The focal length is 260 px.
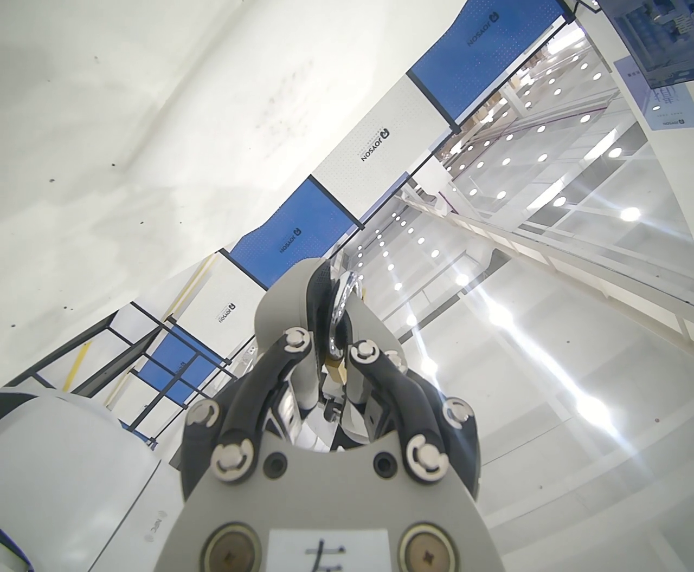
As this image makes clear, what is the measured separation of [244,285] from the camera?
3883mm

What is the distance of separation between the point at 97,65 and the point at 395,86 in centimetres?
322.1

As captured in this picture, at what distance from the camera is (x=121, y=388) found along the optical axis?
563.1cm

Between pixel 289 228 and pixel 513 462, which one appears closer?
pixel 289 228

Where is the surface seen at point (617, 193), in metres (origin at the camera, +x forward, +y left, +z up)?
(6.069, -7.191, 2.397)

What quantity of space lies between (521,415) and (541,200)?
636.1cm

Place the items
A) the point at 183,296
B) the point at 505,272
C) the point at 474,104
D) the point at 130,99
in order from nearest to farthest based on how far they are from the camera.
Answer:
1. the point at 130,99
2. the point at 474,104
3. the point at 183,296
4. the point at 505,272

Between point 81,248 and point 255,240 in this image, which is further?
point 255,240

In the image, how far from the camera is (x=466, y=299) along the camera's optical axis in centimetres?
882.7

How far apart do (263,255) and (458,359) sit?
733.0 cm

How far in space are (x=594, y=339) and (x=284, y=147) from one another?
8.89 m

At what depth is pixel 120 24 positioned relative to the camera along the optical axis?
0.220 ft

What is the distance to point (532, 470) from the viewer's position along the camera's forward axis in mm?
6209

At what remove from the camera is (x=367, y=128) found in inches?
107.76

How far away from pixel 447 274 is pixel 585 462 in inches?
242.74

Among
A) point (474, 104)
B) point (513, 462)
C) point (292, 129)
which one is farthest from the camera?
point (513, 462)

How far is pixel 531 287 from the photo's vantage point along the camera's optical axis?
25.554 feet

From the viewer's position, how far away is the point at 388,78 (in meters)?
0.41

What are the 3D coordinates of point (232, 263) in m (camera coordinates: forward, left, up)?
(3.652, 1.478, 0.334)

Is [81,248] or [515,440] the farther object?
[515,440]

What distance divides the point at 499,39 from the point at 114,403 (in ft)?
30.56

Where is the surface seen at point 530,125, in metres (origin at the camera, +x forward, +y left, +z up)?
(8.942, -7.034, 5.873)

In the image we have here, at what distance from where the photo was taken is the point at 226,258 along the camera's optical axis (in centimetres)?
365.4
